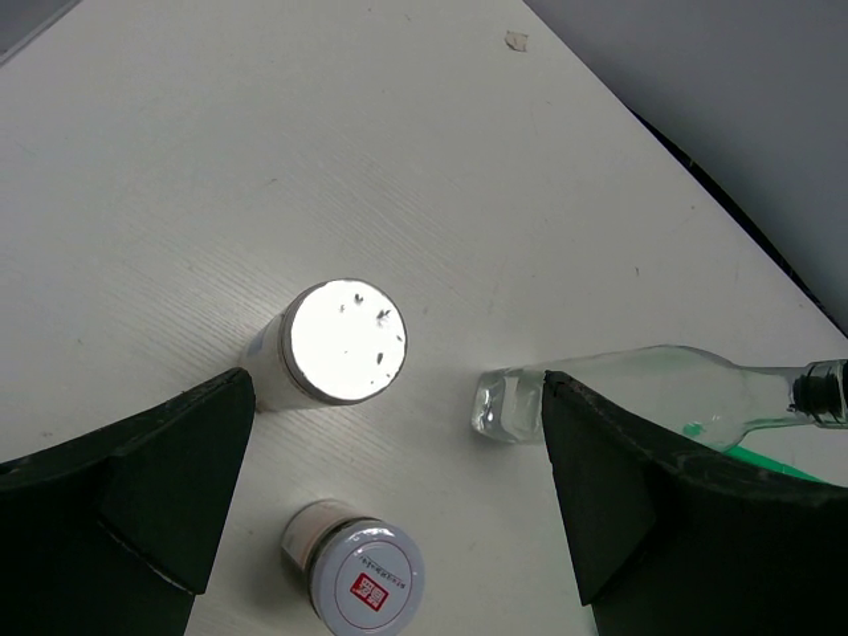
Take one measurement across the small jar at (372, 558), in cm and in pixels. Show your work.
Actual size ≈ 5.9 cm
Edges: (309, 592), (410, 539)
Apparent size = √((410 - 309)² + (592 - 539)²) = 114 px
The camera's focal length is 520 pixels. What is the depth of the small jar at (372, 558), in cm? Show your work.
Distance = focal length · actual size / apparent size = 520 · 5.9 / 114 = 26.9 cm
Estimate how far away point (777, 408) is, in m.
0.234
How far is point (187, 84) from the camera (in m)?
0.371
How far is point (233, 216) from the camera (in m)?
0.370
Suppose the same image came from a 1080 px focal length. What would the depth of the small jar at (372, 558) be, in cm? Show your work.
Distance = focal length · actual size / apparent size = 1080 · 5.9 / 114 = 55.9 cm
